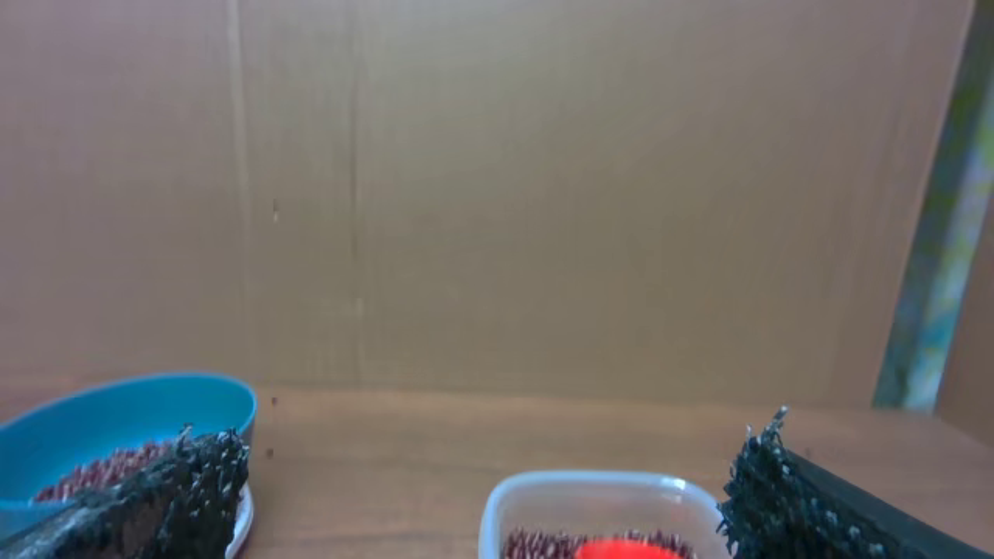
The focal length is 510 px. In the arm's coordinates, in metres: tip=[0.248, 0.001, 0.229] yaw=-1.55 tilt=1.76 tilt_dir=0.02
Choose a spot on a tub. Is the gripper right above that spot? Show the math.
Tub: at (598, 505)
Going straight down, the gripper lands: below the image
Error right in the image ≈ 0.081 m
Error up in the image ≈ 0.228 m
Image right, in the arm's axes = (cos(yaw), sin(yaw)) = (cos(-1.55), sin(-1.55)) = (0.021, -1.000)
Image up, in the arm's axes = (-sin(yaw), cos(yaw)) = (1.000, 0.021)
Move = error right × image right + error up × image up = 0.081 × (0.021, -1.000) + 0.228 × (1.000, 0.021) = (0.230, -0.076) m
Target = tip + move = (0.248, 0.001) + (0.230, -0.076) = (0.478, -0.075) m
Length of the move = √(0.230² + (-0.076)²) = 0.242 m
Lined up (within 0.02 m)? 0.242 ≥ 0.02, so no
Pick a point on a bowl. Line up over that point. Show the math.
Bowl: at (107, 423)
Going straight down, the gripper lands: below the image
Error right in the image ≈ -0.310 m
Error up in the image ≈ 0.282 m
Image right, in the arm's axes = (cos(yaw), sin(yaw)) = (cos(-1.55), sin(-1.55)) = (0.021, -1.000)
Image up, in the arm's axes = (-sin(yaw), cos(yaw)) = (1.000, 0.021)
Move = error right × image right + error up × image up = -0.310 × (0.021, -1.000) + 0.282 × (1.000, 0.021) = (0.275, 0.316) m
Target = tip + move = (0.248, 0.001) + (0.275, 0.316) = (0.523, 0.317) m
Length of the move = √(0.275² + 0.316²) = 0.419 m
Lined up before moving (within 0.02 m)? 0.419 ≥ 0.02, so no
